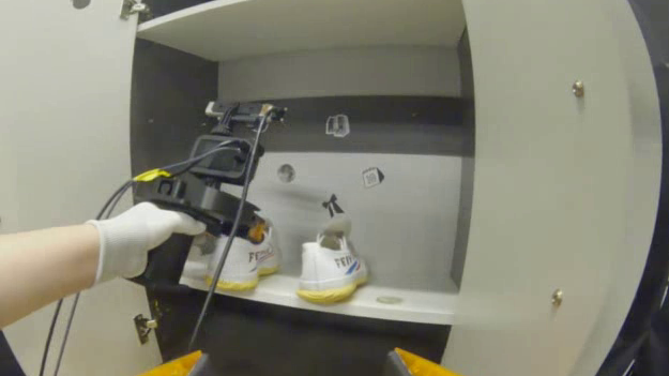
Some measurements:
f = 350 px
Do you think the point at (x=436, y=47) or the point at (x=385, y=15) is closer to the camera?

point at (x=385, y=15)

The point at (x=350, y=292) — depth? Use cm. Just the number.

40.9

Does the point at (x=21, y=352) sit beyond the 10 cm mark from the camera? Return a boolean.

true

